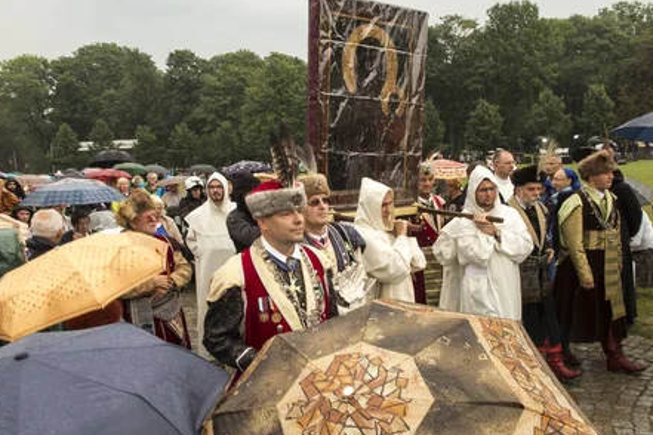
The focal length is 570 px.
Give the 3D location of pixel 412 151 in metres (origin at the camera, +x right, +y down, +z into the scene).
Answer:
(0.96, -0.74, 6.32)

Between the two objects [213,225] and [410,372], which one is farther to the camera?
[213,225]

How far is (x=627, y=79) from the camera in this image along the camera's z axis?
185 feet

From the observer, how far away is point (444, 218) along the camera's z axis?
6.62m

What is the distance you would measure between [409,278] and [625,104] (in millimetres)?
58031

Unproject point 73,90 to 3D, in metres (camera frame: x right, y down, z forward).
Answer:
(-30.98, -15.49, 70.31)

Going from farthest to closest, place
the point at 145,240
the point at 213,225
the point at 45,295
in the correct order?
the point at 213,225
the point at 145,240
the point at 45,295

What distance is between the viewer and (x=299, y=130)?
1983 inches

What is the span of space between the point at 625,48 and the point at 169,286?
72049 millimetres

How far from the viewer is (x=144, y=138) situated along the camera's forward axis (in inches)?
2263

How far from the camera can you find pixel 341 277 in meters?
3.18

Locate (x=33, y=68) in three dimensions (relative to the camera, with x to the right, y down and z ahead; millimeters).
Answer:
(-35586, -18057, 69905)

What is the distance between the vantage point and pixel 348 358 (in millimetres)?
1840

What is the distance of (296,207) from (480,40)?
62700 millimetres

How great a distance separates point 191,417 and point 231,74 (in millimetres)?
63851

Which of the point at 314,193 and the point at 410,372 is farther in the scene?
the point at 314,193

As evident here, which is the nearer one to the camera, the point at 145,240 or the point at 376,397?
the point at 376,397

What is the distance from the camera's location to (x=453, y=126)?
6280cm

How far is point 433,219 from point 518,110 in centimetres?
5824

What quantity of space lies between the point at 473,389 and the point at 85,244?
7.53ft

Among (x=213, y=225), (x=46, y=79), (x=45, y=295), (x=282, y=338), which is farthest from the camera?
(x=46, y=79)

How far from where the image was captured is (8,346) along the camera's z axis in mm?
2101

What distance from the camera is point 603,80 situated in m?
61.4
